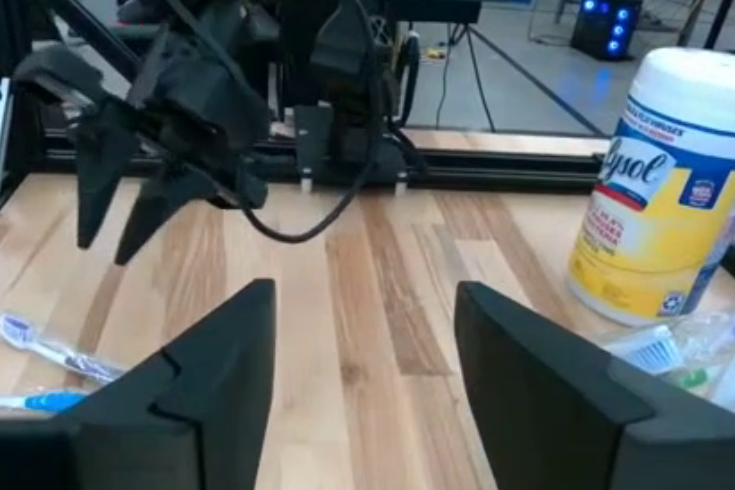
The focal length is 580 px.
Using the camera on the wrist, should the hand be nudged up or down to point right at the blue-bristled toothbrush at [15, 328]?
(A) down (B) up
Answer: A
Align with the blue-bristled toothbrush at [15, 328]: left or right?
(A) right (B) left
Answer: B
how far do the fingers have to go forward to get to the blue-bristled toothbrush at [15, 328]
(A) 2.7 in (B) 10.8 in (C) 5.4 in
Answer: B
